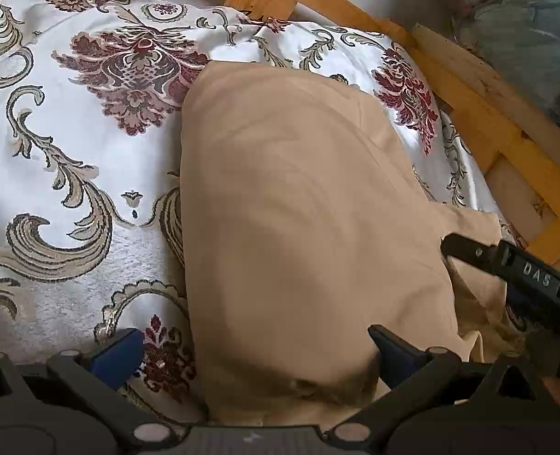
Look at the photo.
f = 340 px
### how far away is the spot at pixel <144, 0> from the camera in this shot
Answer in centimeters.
38.1

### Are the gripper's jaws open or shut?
The gripper's jaws are open.

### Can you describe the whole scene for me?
A plain tan cloth item lies on a silvery white fabric decorated with dark red floral motifs and scrolling leaf shapes. A wooden frame runs along the upper right. The dark jaws of a gripper with blue pads reach in from the bottom and right edges.

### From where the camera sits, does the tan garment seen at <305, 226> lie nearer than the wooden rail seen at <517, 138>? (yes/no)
Yes.

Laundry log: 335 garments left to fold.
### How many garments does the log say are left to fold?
335 garments

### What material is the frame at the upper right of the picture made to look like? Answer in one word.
Wood

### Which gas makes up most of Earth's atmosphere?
Nitrogen

